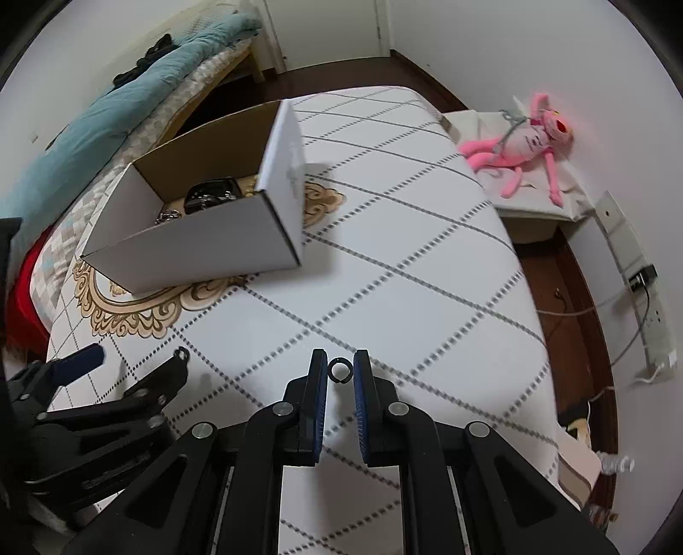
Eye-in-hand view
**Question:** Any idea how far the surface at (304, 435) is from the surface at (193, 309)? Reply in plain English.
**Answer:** ~14.6 centimetres

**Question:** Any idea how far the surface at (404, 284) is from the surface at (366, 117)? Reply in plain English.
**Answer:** ~21.2 centimetres

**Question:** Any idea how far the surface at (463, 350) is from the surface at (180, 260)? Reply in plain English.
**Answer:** ~18.5 centimetres

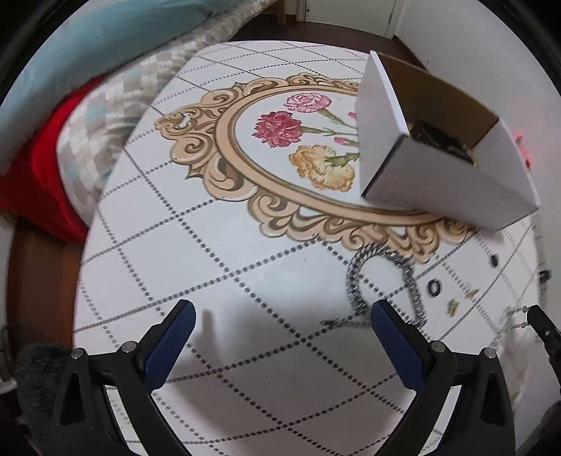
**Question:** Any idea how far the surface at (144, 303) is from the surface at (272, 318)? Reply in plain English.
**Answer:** ~9.2 centimetres

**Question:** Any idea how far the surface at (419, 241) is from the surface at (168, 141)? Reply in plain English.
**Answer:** ~23.4 centimetres

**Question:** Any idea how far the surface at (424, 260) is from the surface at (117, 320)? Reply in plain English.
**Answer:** ~23.9 centimetres

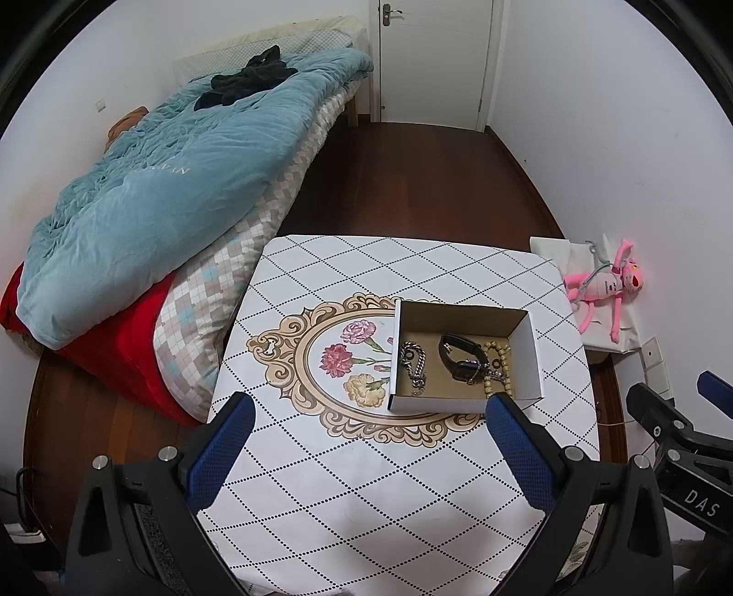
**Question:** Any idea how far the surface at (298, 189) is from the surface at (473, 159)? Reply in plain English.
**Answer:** ~136.9 centimetres

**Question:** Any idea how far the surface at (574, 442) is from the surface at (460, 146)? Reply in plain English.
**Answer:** ~191.3 centimetres

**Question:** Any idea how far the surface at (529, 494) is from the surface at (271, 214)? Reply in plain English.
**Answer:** ~60.8 centimetres

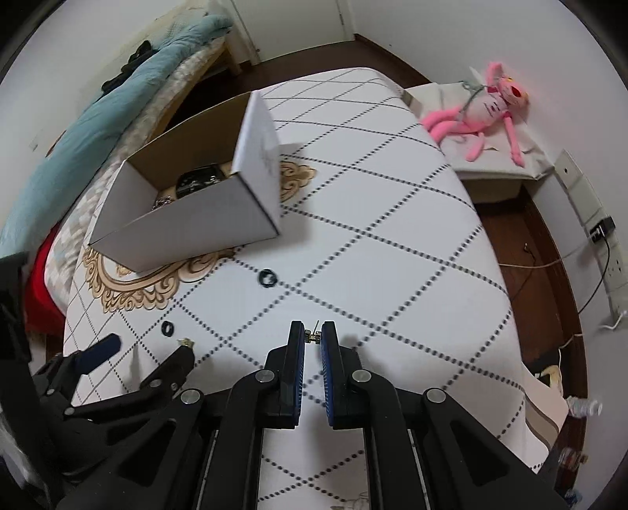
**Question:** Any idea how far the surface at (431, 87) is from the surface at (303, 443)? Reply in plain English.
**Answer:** ~88.0 centimetres

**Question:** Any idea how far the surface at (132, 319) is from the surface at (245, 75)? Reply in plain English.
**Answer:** ~201.2 centimetres

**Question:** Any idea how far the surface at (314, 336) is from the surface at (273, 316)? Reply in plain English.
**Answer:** ~4.2 centimetres

